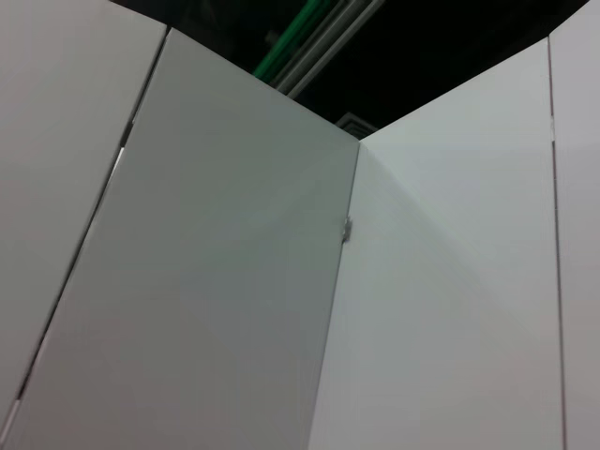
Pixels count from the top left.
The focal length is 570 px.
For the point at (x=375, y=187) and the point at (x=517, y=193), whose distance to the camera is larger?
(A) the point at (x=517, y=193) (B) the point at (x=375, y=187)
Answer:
(B)
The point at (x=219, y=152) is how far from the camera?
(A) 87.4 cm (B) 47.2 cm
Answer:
(A)
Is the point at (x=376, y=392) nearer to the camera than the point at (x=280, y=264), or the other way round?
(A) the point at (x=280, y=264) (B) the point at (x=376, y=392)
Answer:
(B)
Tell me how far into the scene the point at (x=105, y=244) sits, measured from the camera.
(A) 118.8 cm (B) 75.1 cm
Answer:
(B)
